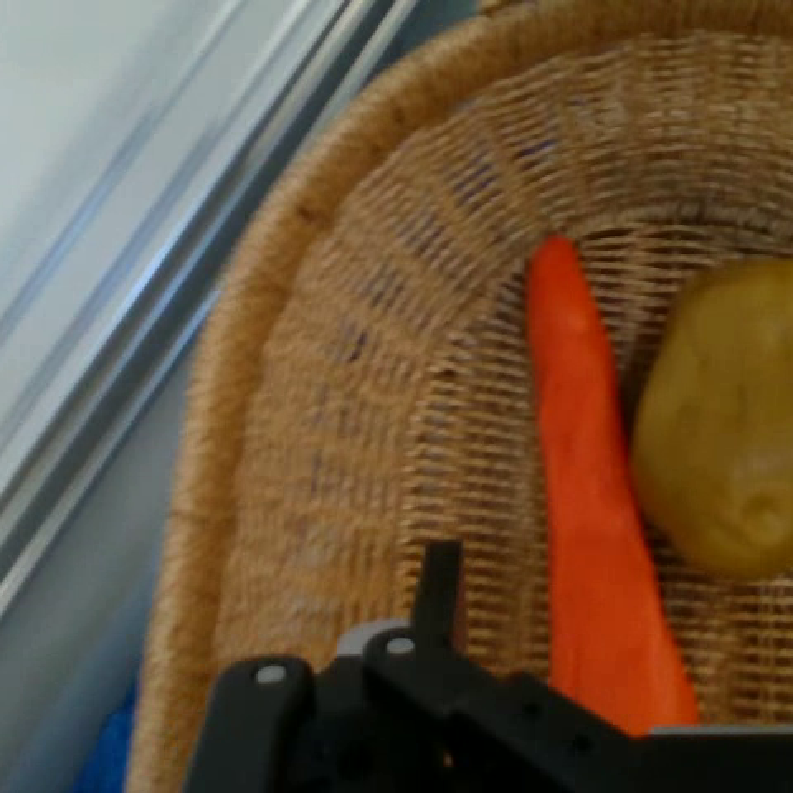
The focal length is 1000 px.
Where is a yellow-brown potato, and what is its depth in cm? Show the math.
Position in the image: (739, 408)
Opposite edges: (710, 572), (767, 262)
Apparent span = √((767 − 710)² + (572 − 262)²) = 315 px
True span ≈ 9.0 cm
Depth = focal length × true span / apparent span = 1000 × 9.0 / 315 = 28.6 cm
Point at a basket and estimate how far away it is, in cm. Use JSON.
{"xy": [688, 136], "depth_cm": 33.0}
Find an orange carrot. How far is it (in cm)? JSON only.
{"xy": [615, 653], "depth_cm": 27.5}
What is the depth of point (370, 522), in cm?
32.7
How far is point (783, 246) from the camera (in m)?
0.332
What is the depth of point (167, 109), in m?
0.442
